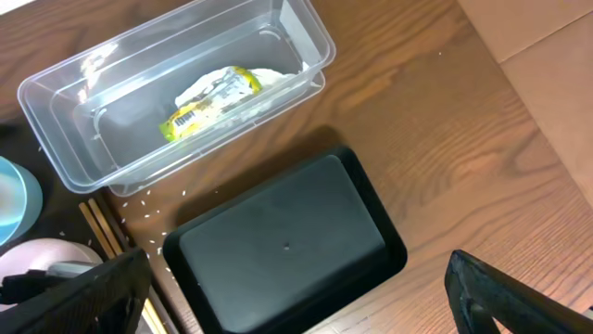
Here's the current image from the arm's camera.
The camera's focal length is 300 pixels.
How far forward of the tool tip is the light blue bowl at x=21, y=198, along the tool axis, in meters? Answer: 0.226 m
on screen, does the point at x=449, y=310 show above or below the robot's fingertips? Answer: below
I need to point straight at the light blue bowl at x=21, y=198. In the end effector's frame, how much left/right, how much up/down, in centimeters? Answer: left: 31.9 cm and down: 10.8 cm
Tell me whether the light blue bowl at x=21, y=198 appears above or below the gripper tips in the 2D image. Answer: above
